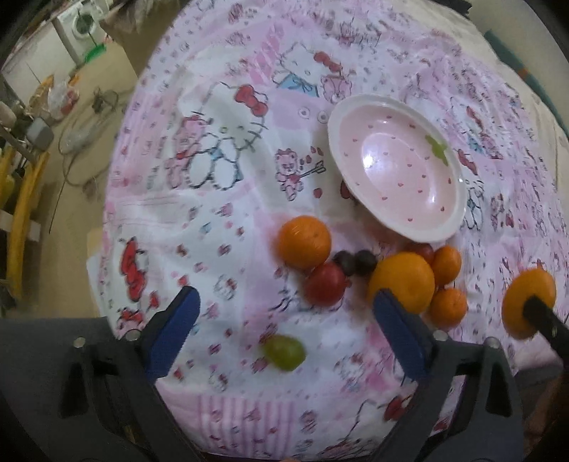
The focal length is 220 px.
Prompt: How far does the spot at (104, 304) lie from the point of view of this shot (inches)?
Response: 6.3 in

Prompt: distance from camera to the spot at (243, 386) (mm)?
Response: 145 mm

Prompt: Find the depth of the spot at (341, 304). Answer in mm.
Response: 183 mm

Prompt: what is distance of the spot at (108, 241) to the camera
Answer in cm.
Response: 19.6 cm

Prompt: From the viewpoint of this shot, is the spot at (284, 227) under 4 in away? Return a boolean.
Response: false

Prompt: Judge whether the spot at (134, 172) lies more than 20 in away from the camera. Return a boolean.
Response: false

